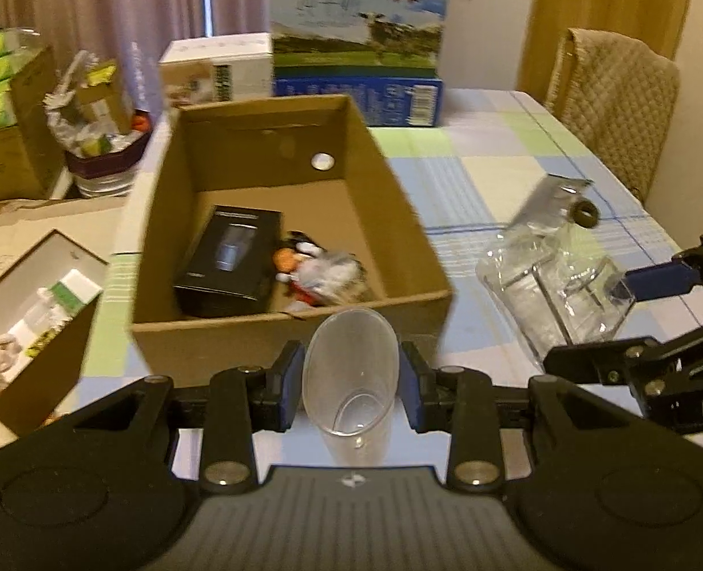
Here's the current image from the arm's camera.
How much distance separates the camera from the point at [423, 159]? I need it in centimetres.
Somewhere near 62.8 cm.
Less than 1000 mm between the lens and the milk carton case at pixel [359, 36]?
yes
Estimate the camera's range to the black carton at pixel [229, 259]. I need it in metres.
Roughly 0.397 m from the viewpoint.
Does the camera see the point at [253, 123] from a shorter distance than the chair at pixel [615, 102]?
yes
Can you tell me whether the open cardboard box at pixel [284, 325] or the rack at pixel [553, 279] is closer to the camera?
It looks like the rack is nearer.
